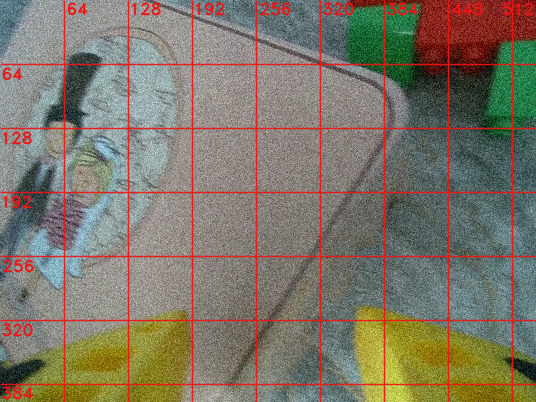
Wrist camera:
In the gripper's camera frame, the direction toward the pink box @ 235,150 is up.
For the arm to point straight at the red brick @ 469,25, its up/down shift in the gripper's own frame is 3.2 inches up.
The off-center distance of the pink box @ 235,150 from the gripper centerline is 0.5 inches left.
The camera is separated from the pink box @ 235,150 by 4.5 inches.
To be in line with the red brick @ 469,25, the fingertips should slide 3.3 inches right.
